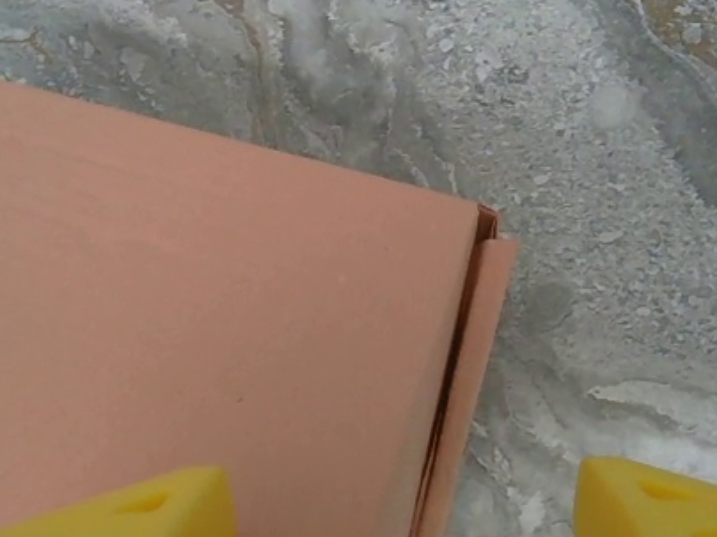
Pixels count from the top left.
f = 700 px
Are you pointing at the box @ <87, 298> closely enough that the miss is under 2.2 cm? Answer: no
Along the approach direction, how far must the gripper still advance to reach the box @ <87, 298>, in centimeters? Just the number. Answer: 3.3
